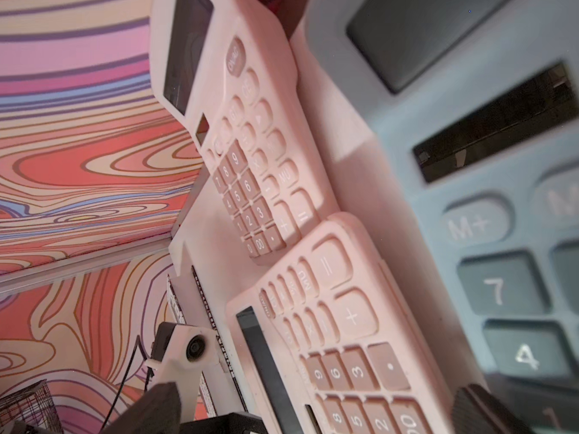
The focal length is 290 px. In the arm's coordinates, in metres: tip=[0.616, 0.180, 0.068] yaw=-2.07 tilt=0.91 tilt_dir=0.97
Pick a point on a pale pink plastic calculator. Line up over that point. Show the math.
Pale pink plastic calculator: pixel (346, 382)
Where the gripper would land: (387, 357)
Error right in the image: about -0.020 m
Error up in the image: about -0.028 m
Image right, in the arm's axes = (cos(yaw), sin(yaw)) = (cos(-2.07), sin(-2.07)) = (-0.479, -0.878)
Image up, in the arm's axes = (-sin(yaw), cos(yaw)) = (0.878, -0.479)
Move = error right * image right + error up * image up = -0.020 * (-0.479, -0.878) + (-0.028) * (0.878, -0.479) = (-0.015, 0.031) m
New position = tip + move = (0.616, 0.180) + (-0.015, 0.031) = (0.601, 0.211) m
Distance to move = sqrt((-0.015)^2 + 0.031^2) = 0.034 m
Already lined up (within 0.02 m)? 0.034 >= 0.02, so no
